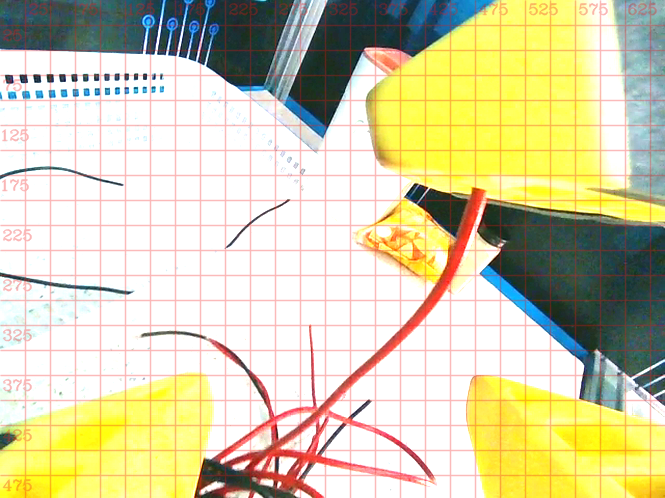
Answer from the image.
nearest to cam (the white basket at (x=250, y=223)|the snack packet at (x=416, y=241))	the white basket
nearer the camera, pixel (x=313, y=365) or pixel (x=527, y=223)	pixel (x=313, y=365)
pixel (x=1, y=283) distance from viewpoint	29.8 centimetres
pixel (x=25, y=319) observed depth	28.9 centimetres
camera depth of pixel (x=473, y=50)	6.0 centimetres
